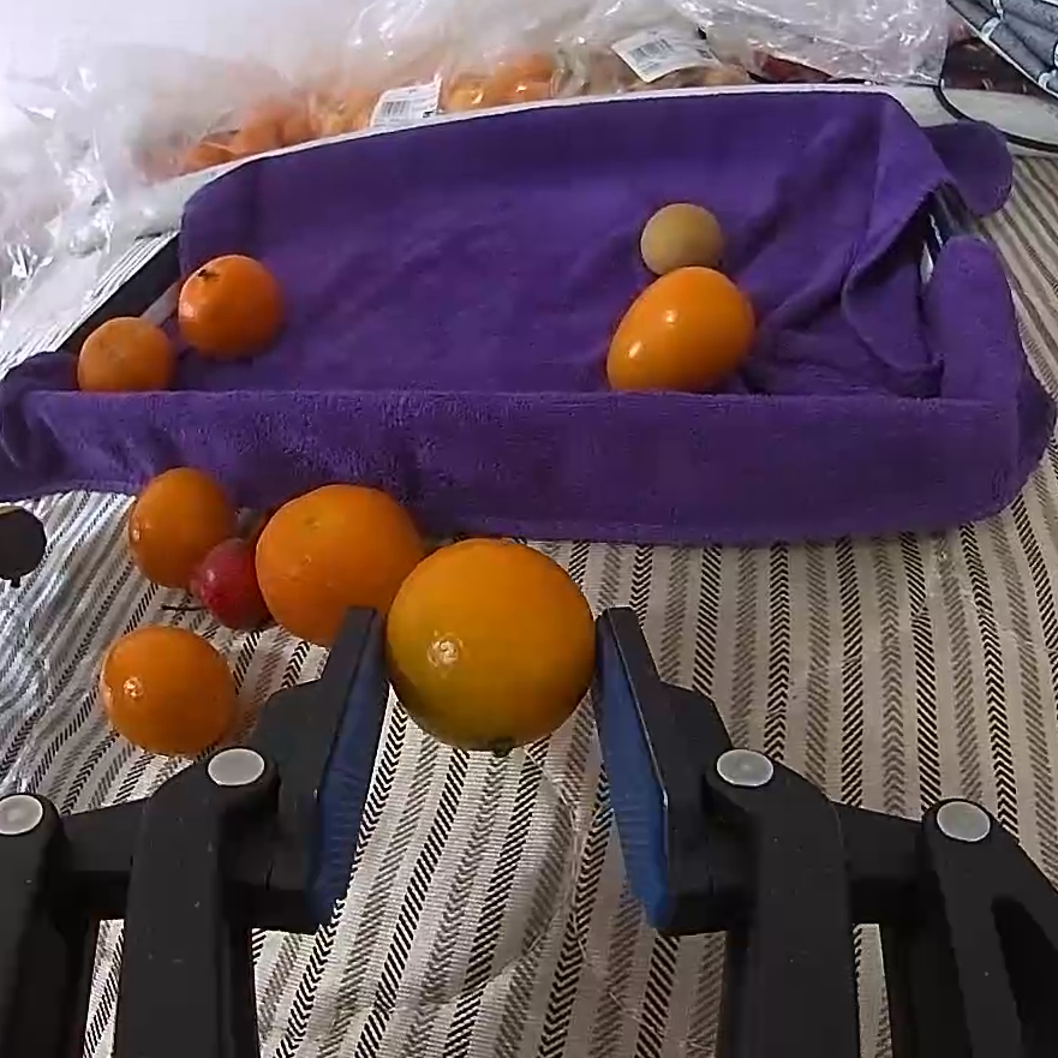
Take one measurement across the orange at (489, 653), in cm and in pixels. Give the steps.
Real size ≈ 3.2 cm
Edge pixels: (489, 538), (489, 749)
Apparent size = 749 - 538 = 211 px
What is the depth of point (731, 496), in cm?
15.5
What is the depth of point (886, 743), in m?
0.120
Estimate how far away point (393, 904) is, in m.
0.121
